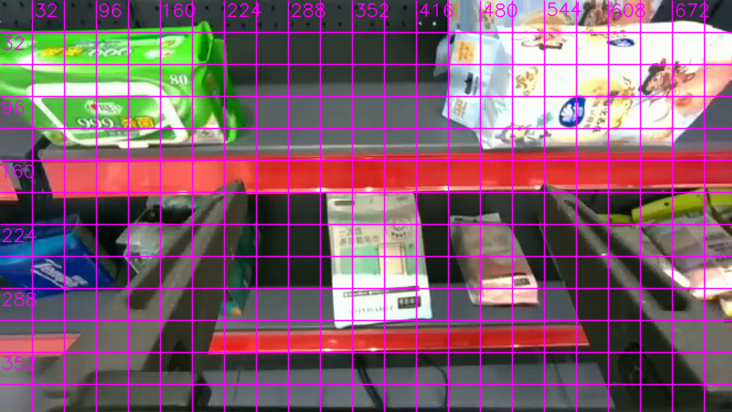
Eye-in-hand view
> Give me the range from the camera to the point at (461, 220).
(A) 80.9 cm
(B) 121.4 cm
(A) 80.9 cm
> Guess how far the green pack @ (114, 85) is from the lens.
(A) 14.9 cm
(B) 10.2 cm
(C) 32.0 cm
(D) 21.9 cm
(C) 32.0 cm
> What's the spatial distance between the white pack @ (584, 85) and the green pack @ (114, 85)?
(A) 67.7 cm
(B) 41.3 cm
(B) 41.3 cm
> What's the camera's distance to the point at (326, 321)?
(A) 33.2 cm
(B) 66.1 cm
(B) 66.1 cm
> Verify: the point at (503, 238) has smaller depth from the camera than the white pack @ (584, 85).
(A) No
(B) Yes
(A) No
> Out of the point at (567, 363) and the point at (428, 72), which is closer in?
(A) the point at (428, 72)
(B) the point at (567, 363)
(A) the point at (428, 72)
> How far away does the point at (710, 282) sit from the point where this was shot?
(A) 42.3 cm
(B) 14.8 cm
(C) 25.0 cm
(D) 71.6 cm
(D) 71.6 cm
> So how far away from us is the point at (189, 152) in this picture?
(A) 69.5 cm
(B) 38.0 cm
(B) 38.0 cm
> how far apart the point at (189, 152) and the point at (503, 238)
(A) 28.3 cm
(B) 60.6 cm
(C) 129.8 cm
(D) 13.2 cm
(B) 60.6 cm
